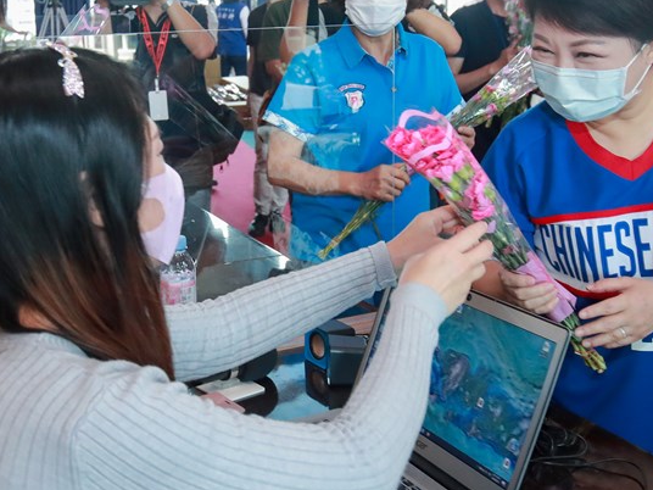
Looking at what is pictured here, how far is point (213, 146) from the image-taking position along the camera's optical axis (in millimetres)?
2473

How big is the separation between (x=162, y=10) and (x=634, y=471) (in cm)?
213

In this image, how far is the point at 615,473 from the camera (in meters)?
1.20

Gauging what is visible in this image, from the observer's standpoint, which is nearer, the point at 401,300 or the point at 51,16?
the point at 401,300

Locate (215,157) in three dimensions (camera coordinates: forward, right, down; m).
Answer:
(2.50, -0.31, -0.24)

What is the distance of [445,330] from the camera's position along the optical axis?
1.25 meters

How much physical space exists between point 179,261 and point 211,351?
75 cm

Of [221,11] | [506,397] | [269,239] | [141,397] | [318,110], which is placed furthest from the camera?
[221,11]

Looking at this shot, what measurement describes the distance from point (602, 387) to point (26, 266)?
0.96 m

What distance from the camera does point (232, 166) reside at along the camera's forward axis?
2.72m

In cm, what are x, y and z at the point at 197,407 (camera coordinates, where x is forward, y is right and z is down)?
(80, -11, 14)

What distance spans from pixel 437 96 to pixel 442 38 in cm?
102

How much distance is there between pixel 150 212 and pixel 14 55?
0.74 feet

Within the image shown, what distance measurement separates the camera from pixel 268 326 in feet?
4.05

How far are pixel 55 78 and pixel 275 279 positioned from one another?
0.50 metres

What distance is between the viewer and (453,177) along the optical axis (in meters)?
1.13

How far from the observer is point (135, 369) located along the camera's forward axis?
2.80ft

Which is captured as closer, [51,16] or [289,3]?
[289,3]

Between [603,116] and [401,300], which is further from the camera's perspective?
[603,116]

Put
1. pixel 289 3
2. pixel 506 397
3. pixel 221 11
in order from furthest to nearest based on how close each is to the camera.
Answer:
pixel 221 11 → pixel 289 3 → pixel 506 397

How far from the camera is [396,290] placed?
3.15ft

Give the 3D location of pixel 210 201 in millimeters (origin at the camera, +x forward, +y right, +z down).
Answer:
(2622, -341, -127)

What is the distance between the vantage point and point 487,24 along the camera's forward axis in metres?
3.35
